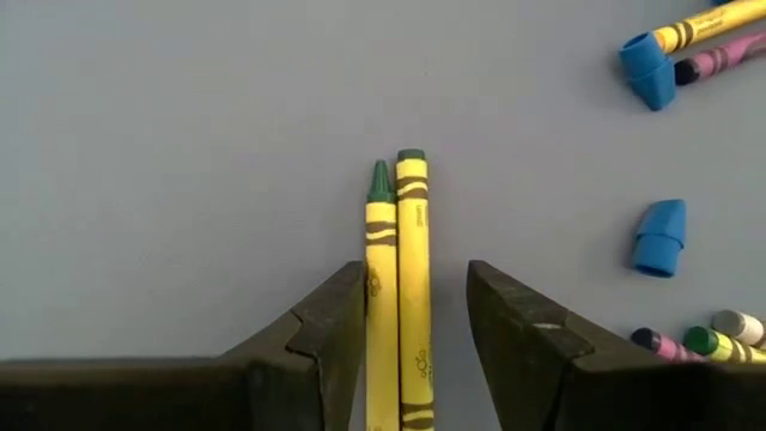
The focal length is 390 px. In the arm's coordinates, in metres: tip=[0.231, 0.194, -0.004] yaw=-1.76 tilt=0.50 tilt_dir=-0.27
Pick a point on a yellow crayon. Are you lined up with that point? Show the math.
Yellow crayon: pixel (411, 167)
Spot straight below the gripper: (419, 279)
Error right in the image ≈ -0.002 m
Error up in the image ≈ 0.031 m
Image right, in the arm's axes = (cos(yaw), sin(yaw)) = (cos(-1.76), sin(-1.76)) = (-0.188, -0.982)
Image up, in the arm's axes = (-sin(yaw), cos(yaw)) = (0.982, -0.188)
Move = error right × image right + error up × image up = -0.002 × (-0.188, -0.982) + 0.031 × (0.982, -0.188) = (0.031, -0.004) m
New position = tip + move = (0.231, 0.194) + (0.031, -0.004) = (0.262, 0.190) m
Distance to move = √(0.031² + (-0.004)²) = 0.031 m
Lined up (within 0.02 m)? 0.031 ≥ 0.02, so no
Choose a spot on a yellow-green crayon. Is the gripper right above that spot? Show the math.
Yellow-green crayon: pixel (381, 198)
Spot straight below the gripper: (419, 279)
Error right in the image ≈ -0.010 m
Error up in the image ≈ 0.022 m
Image right, in the arm's axes = (cos(yaw), sin(yaw)) = (cos(-1.76), sin(-1.76)) = (-0.188, -0.982)
Image up, in the arm's axes = (-sin(yaw), cos(yaw)) = (0.982, -0.188)
Move = error right × image right + error up × image up = -0.010 × (-0.188, -0.982) + 0.022 × (0.982, -0.188) = (0.023, 0.006) m
New position = tip + move = (0.231, 0.194) + (0.023, 0.006) = (0.254, 0.200) m
Distance to move = √(0.023² + 0.006²) = 0.024 m
Lined up (within 0.02 m)? 0.024 ≥ 0.02, so no
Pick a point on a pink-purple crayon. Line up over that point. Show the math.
Pink-purple crayon: pixel (719, 59)
Spot straight below the gripper: (419, 279)
Error right in the image ≈ 0.100 m
Error up in the image ≈ 0.070 m
Image right, in the arm's axes = (cos(yaw), sin(yaw)) = (cos(-1.76), sin(-1.76)) = (-0.188, -0.982)
Image up, in the arm's axes = (-sin(yaw), cos(yaw)) = (0.982, -0.188)
Move = error right × image right + error up × image up = 0.100 × (-0.188, -0.982) + 0.070 × (0.982, -0.188) = (0.050, -0.111) m
New position = tip + move = (0.231, 0.194) + (0.050, -0.111) = (0.281, 0.083) m
Distance to move = √(0.050² + (-0.111)²) = 0.122 m
Lined up already (within 0.02 m)? 0.122 ≥ 0.02, so no
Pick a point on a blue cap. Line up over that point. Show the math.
Blue cap: pixel (661, 235)
Spot straight below the gripper: (419, 279)
Error right in the image ≈ 0.073 m
Error up in the image ≈ 0.013 m
Image right, in the arm's axes = (cos(yaw), sin(yaw)) = (cos(-1.76), sin(-1.76)) = (-0.188, -0.982)
Image up, in the arm's axes = (-sin(yaw), cos(yaw)) = (0.982, -0.188)
Move = error right × image right + error up × image up = 0.073 × (-0.188, -0.982) + 0.013 × (0.982, -0.188) = (-0.001, -0.074) m
New position = tip + move = (0.231, 0.194) + (-0.001, -0.074) = (0.230, 0.120) m
Distance to move = √((-0.001)² + (-0.074)²) = 0.074 m
Lined up already (within 0.02 m)? 0.074 ≥ 0.02, so no
